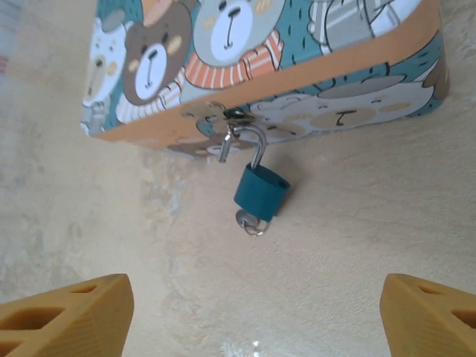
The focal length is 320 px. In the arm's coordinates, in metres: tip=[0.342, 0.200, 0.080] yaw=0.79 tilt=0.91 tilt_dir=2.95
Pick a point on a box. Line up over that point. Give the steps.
Box: pixel (264, 50)
Going straight down, the gripper lands at: (341, 277)
Gap right in the image ≈ 0.008 m (measured in the arm's xy plane; from this camera angle, the point appears left of the landing spot)
Gap up in the image ≈ 0.076 m
Image right, in the arm's axes = (cos(yaw), sin(yaw)) = (cos(0.79), sin(0.79)) = (0.704, 0.710)
Image up, in the arm's axes = (-sin(yaw), cos(yaw)) = (-0.710, 0.704)
Move = gap right × image right + gap up × image up = 0.008 × (0.704, 0.710) + 0.076 × (-0.710, 0.704) = (-0.048, 0.059) m
New position = tip + move = (0.342, 0.200) + (-0.048, 0.059) = (0.294, 0.259) m
Distance to move = √((-0.048)² + 0.059²) = 0.076 m
Lined up already (within 0.02 m)? 0.076 ≥ 0.02, so no
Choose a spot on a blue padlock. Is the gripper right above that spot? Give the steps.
Blue padlock: pixel (261, 192)
Going straight down, the gripper lands at: (341, 277)
Gap right in the image ≈ -0.032 m
Gap up in the image ≈ 0.042 m
Image right, in the arm's axes = (cos(yaw), sin(yaw)) = (cos(0.79), sin(0.79)) = (0.704, 0.710)
Image up, in the arm's axes = (-sin(yaw), cos(yaw)) = (-0.710, 0.704)
Move = gap right × image right + gap up × image up = -0.032 × (0.704, 0.710) + 0.042 × (-0.710, 0.704) = (-0.052, 0.007) m
New position = tip + move = (0.342, 0.200) + (-0.052, 0.007) = (0.290, 0.207) m
Distance to move = √((-0.052)² + 0.007²) = 0.052 m
Lined up (within 0.02 m)? 0.052 ≥ 0.02, so no
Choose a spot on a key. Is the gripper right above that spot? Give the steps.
Key: pixel (250, 221)
Going straight down, the gripper lands at: (341, 277)
Gap right in the image ≈ -0.052 m
Gap up in the image ≈ 0.030 m
Image right, in the arm's axes = (cos(yaw), sin(yaw)) = (cos(0.79), sin(0.79)) = (0.704, 0.710)
Image up, in the arm's axes = (-sin(yaw), cos(yaw)) = (-0.710, 0.704)
Move = gap right × image right + gap up × image up = -0.052 × (0.704, 0.710) + 0.030 × (-0.710, 0.704) = (-0.058, -0.016) m
New position = tip + move = (0.342, 0.200) + (-0.058, -0.016) = (0.284, 0.184) m
Distance to move = √((-0.058)² + (-0.016)²) = 0.060 m
Lined up (within 0.02 m)? 0.060 ≥ 0.02, so no
